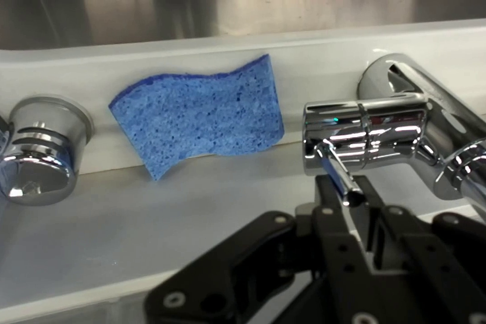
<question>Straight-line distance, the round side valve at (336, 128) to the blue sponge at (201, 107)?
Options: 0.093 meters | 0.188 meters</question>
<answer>0.093 meters</answer>
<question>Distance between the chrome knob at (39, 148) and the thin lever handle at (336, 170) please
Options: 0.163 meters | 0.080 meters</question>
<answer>0.163 meters</answer>
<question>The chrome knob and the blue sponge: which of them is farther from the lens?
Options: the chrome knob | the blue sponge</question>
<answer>the blue sponge</answer>
